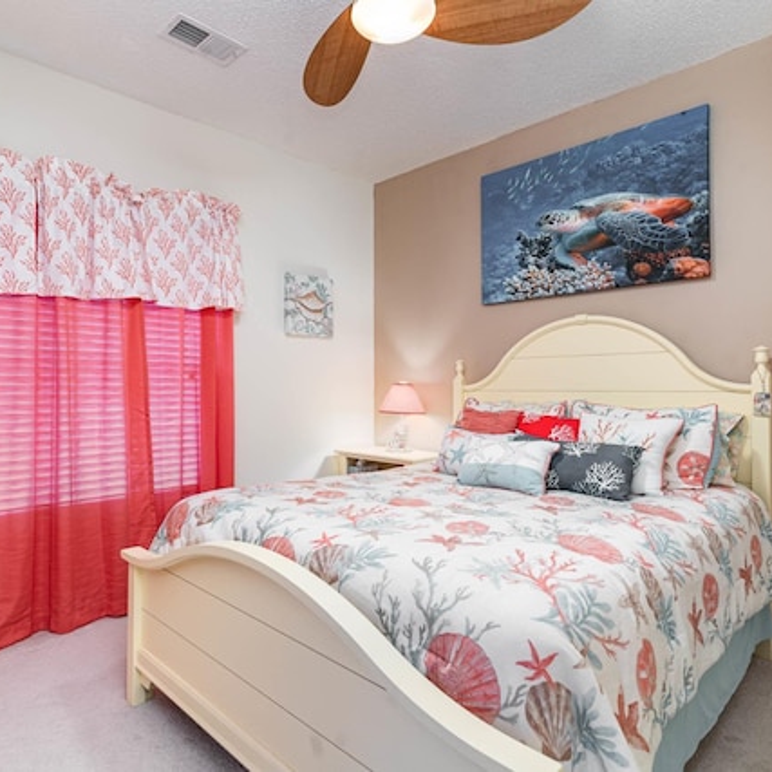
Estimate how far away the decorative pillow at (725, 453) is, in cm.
233.0
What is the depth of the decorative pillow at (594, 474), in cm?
210.0
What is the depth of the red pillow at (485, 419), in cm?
278.1
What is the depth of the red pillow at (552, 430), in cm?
254.1
